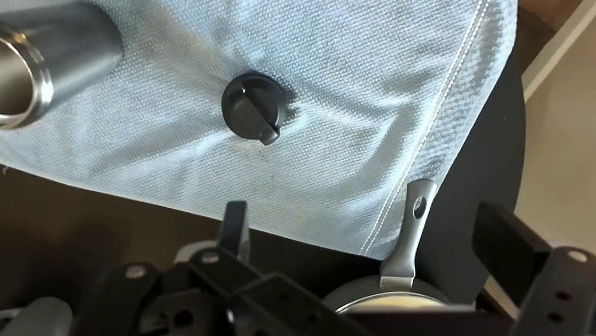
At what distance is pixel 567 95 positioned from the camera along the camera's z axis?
49.65 inches

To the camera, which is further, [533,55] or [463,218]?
[533,55]

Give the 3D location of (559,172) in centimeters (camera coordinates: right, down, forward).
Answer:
(72.1, 1.2, 117.9)

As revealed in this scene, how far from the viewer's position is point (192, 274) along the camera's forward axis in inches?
4.39

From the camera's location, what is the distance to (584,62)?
1.26 m

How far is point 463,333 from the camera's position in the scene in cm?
9.1

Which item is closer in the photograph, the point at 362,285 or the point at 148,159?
the point at 148,159

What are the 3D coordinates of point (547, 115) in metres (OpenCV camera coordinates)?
(0.752, -0.158, 1.297)

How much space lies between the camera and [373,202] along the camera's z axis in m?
0.60

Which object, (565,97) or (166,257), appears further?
(565,97)

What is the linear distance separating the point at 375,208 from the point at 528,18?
1.11 meters

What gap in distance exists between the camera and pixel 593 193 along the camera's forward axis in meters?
1.07

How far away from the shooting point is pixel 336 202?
1.958ft

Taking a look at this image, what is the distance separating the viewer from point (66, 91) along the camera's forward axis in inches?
13.71

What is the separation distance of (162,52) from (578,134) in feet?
3.78

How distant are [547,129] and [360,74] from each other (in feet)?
3.26

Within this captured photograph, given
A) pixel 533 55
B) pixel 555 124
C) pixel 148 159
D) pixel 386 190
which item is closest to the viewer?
pixel 148 159

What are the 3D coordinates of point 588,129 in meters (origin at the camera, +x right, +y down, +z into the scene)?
(0.782, -0.102, 1.157)

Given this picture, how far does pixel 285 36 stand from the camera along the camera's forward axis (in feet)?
1.66

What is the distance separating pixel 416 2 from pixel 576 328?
0.49 meters

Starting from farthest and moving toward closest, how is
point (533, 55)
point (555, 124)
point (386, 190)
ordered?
point (533, 55) > point (555, 124) > point (386, 190)

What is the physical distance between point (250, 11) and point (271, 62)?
0.205ft

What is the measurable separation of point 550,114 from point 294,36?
1.09 m
